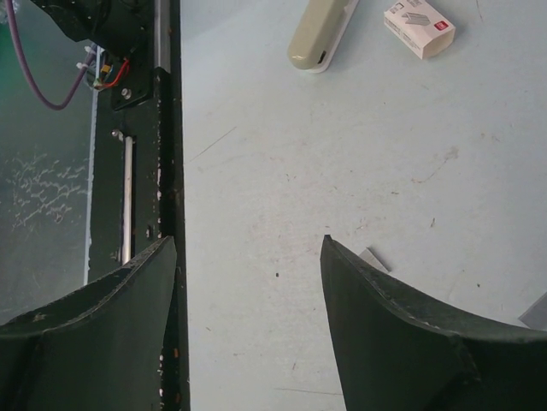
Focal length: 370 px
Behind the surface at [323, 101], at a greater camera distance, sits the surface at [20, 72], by twenty-nine centimetres.
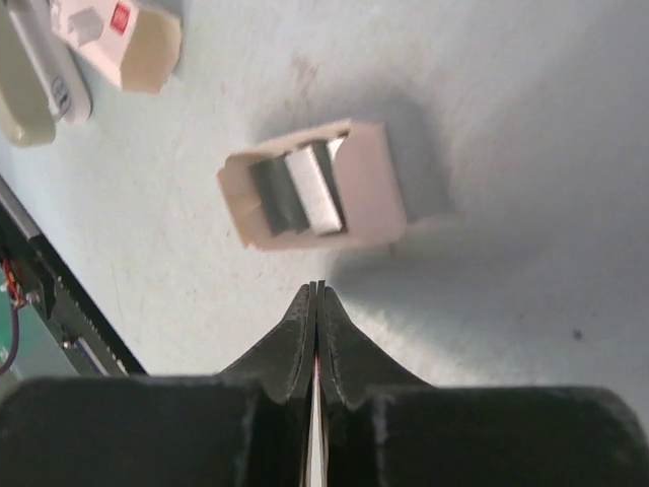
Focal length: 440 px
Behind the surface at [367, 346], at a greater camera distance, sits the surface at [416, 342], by five centimetres.
